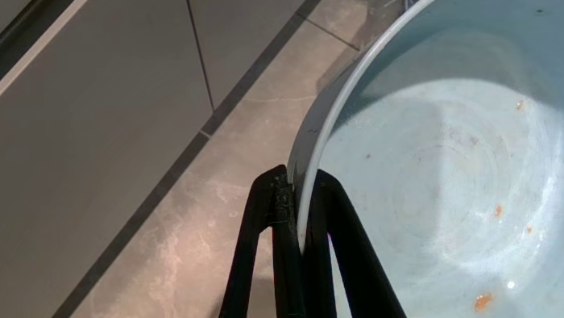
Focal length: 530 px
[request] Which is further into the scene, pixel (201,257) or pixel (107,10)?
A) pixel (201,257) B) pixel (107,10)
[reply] A
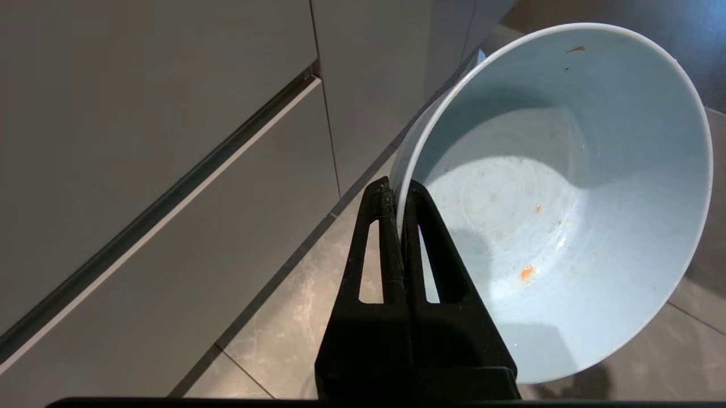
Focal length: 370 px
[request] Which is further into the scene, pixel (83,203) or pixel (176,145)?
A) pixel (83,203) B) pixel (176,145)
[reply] B
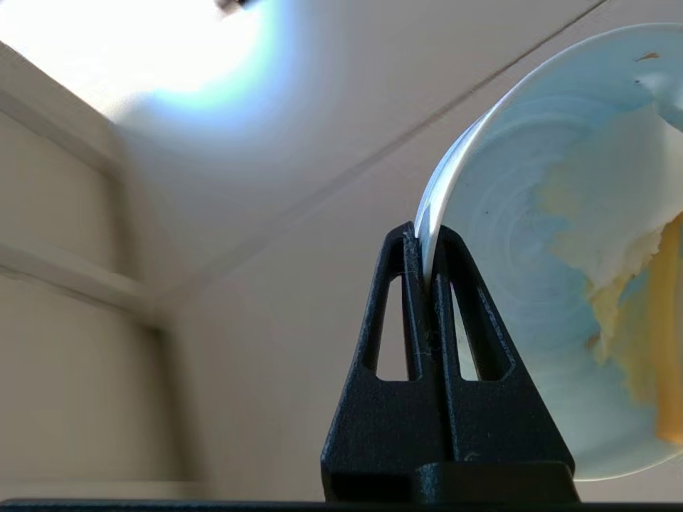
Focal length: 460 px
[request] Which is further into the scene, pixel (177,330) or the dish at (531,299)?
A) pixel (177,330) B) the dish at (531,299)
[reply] A
